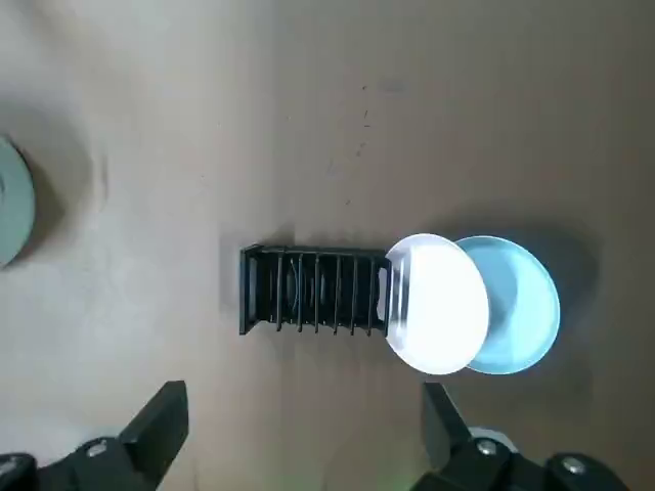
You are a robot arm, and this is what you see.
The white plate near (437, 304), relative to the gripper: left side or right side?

right

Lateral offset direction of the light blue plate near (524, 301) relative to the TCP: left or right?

right

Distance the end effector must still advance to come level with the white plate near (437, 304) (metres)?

0.383

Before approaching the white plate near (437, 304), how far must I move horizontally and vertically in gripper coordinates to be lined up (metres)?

0.156 right; 0.068 down

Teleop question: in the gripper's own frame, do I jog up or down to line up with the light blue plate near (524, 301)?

down

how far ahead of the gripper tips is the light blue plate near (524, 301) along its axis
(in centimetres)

35.5

